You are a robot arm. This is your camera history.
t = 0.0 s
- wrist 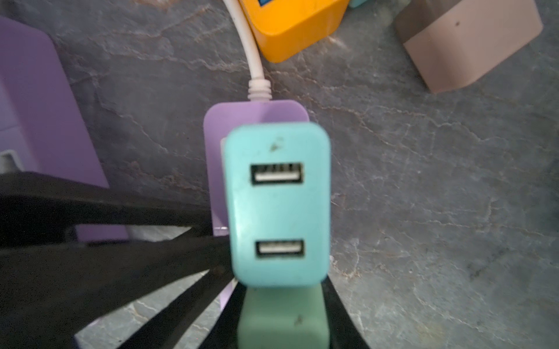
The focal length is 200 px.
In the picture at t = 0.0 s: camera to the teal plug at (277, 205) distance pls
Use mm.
Approximately 48 mm.
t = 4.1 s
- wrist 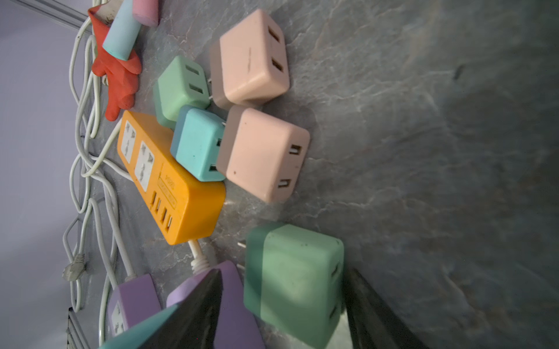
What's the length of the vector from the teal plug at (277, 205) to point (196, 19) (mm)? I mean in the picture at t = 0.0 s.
About 118 mm, straight-line.
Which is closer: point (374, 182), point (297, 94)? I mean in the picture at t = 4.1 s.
It's point (374, 182).
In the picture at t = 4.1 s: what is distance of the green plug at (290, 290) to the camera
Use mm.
Maybe 87 mm.
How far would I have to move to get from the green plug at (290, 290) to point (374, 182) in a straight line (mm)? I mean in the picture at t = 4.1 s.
I'd say 60 mm.
